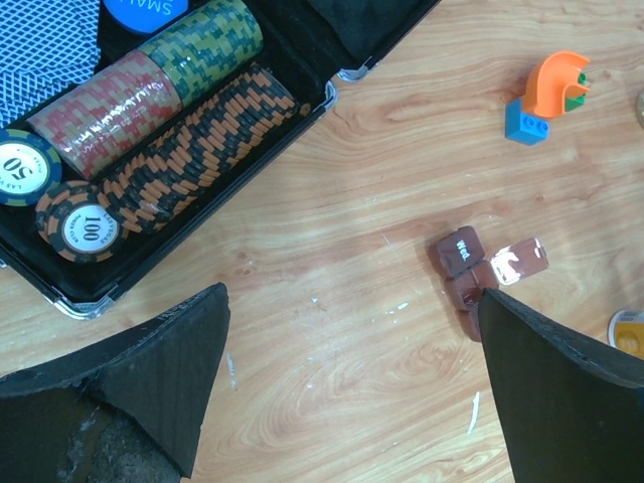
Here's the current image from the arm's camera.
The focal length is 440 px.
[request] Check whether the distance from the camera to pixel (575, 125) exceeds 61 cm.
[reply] nope
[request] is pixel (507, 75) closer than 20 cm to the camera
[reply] nope
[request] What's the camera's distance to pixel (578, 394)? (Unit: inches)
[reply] approx. 3.2 in
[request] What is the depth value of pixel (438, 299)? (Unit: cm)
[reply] approx. 33.9 cm
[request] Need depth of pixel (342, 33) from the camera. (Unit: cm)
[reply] approx. 28.7 cm
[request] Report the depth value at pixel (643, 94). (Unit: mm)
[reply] approx. 449 mm
